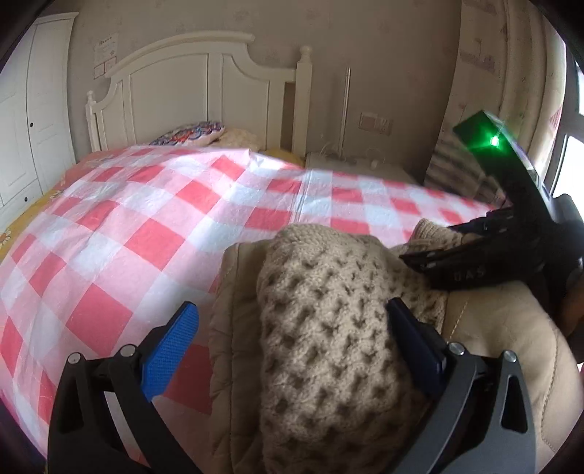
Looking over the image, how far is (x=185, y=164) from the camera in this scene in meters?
0.342

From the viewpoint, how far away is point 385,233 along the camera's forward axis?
308 millimetres

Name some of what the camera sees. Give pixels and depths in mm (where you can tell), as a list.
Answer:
- beige cable-knit sweater (321, 310)
- beige quilted coat (234, 328)
- white wardrobe (22, 120)
- curtain (485, 91)
- white headboard (204, 84): 888 mm

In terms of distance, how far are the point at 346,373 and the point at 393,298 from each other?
0.045m

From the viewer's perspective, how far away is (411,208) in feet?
1.241

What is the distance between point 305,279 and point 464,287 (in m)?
0.092

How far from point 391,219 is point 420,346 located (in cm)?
30.0

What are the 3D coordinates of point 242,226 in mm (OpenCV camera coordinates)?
(-65, -18, 297)

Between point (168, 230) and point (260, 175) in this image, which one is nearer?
point (168, 230)

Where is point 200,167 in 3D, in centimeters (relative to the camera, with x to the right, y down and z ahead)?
(-15.7, -12.6, 35.5)

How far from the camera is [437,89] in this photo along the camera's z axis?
2.561 feet

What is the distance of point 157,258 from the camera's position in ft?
0.692

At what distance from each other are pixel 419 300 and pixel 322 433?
84 mm

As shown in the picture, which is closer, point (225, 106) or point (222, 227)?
point (222, 227)

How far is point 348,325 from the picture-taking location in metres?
0.080

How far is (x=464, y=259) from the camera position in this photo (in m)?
0.097

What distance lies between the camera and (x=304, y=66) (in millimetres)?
814

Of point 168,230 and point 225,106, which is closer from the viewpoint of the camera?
point 168,230
